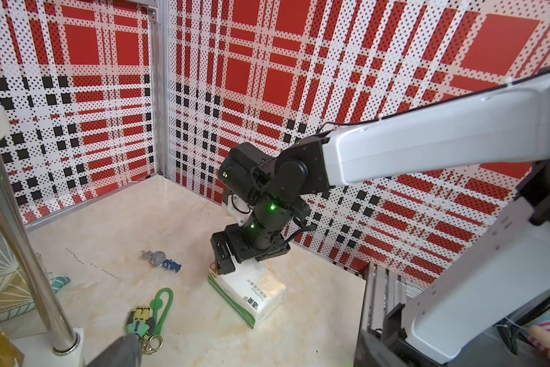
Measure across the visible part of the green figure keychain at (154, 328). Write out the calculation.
Physical span ≈ 11.6 cm
Opposite edges: (148, 354), (164, 288)
Span in the image = sqrt((164 - 148)^2 + (354 - 288)^2) = 68 px
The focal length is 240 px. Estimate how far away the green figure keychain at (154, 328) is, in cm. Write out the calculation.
Depth = focal length * physical span / span in the image = 240 * 11.6 / 68 = 40.9 cm
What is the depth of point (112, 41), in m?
0.583
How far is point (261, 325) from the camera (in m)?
0.457
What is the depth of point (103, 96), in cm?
61.9
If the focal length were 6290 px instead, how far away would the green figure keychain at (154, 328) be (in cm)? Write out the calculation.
Depth = focal length * physical span / span in the image = 6290 * 11.6 / 68 = 1073.0 cm
